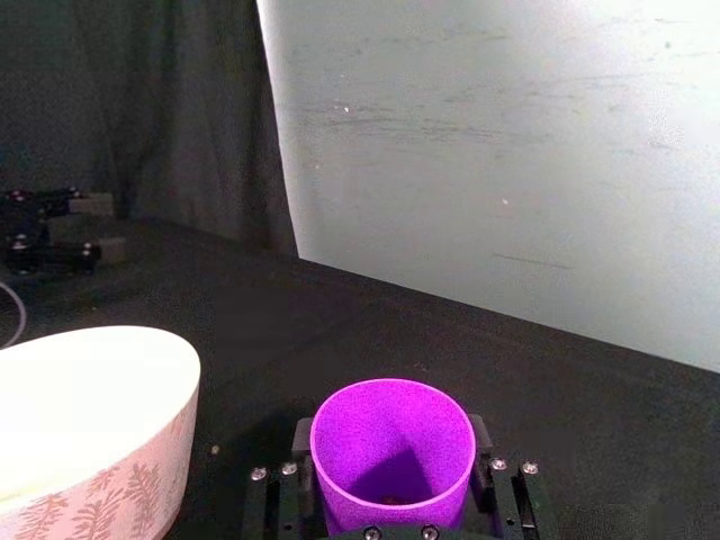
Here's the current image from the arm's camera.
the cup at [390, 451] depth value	17 centimetres
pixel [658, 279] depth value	59 centimetres
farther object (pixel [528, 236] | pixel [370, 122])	pixel [370, 122]
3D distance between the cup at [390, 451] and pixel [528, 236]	58 centimetres
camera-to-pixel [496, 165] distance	68 centimetres
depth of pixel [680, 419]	28 centimetres
